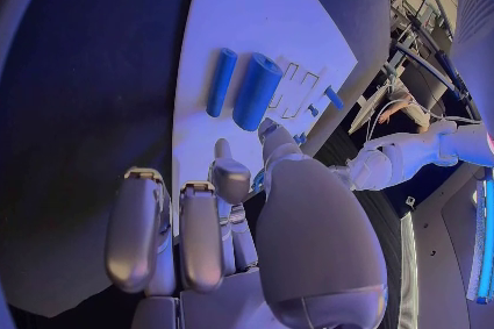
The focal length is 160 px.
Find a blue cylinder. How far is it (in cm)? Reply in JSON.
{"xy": [263, 76], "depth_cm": 12.3}
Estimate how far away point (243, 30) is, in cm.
10.4
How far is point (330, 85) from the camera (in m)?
0.276
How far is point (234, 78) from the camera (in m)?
0.135
